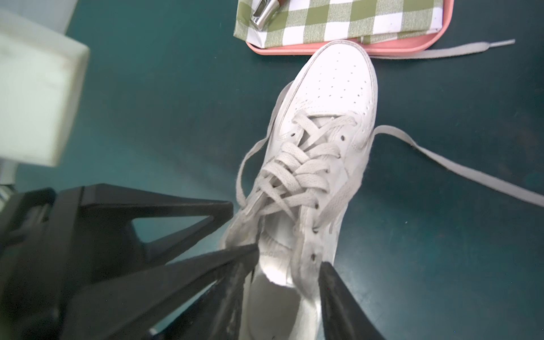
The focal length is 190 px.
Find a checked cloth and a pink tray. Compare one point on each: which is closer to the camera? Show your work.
Checked cloth: at (338, 20), depth ≈ 21.0 cm
Pink tray: at (441, 34), depth ≈ 18.1 cm
Comparison: 18.1 < 21.0
Answer: pink tray
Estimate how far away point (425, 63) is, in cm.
19.4
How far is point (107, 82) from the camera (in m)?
0.343
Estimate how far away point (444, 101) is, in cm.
18.6
